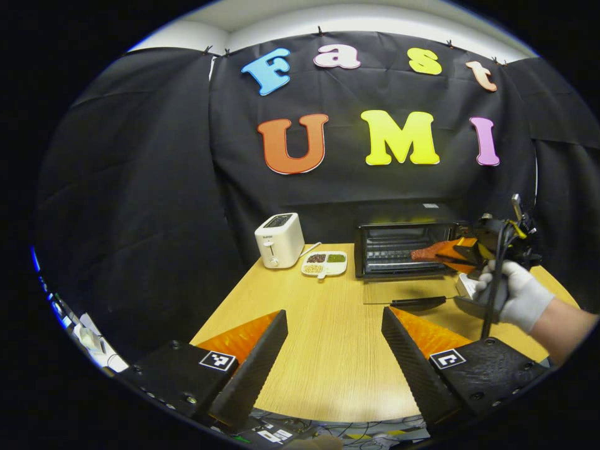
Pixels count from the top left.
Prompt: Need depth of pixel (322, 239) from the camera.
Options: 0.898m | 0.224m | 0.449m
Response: 0.898m

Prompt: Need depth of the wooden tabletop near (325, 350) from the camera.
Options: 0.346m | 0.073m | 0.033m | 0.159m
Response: 0.346m

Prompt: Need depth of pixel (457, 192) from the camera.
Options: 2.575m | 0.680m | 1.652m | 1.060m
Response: 0.680m

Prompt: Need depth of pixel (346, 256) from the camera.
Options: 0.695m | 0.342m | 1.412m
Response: 0.695m

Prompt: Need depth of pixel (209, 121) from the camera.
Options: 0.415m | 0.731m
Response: 0.731m

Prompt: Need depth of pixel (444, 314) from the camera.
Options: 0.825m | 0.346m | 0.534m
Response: 0.346m

